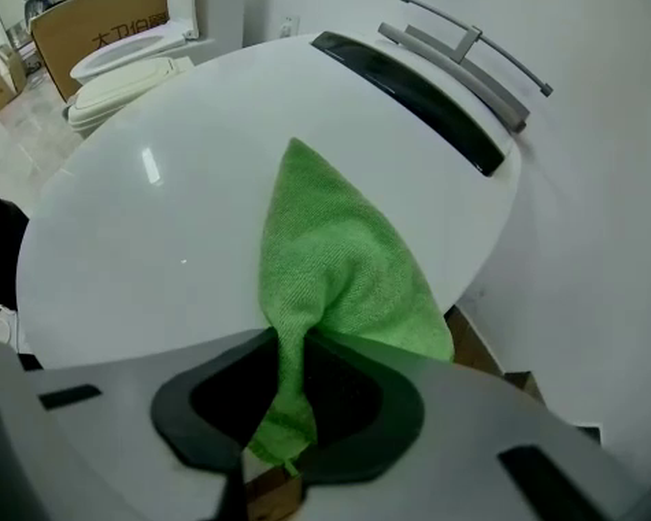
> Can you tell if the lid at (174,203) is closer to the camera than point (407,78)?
Yes
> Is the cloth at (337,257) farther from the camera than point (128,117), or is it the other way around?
Point (128,117)
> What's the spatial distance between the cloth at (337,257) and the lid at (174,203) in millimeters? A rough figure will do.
125 millimetres
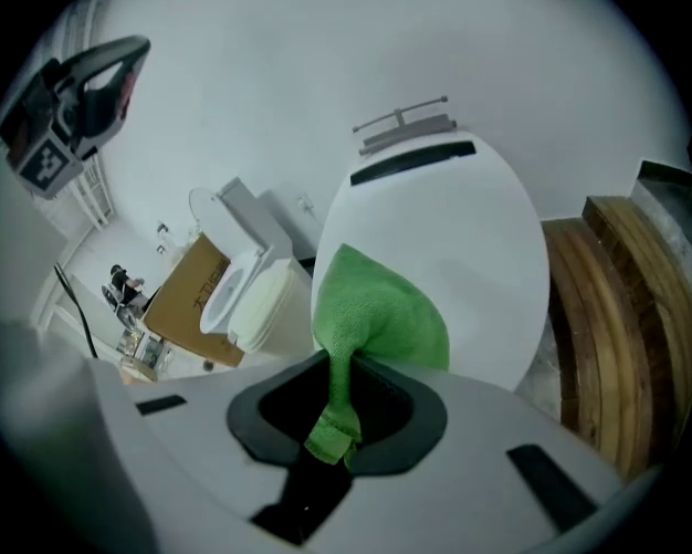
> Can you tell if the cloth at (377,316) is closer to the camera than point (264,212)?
Yes
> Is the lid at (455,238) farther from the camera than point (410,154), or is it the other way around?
Point (410,154)
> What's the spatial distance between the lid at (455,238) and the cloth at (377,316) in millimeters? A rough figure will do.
182 millimetres
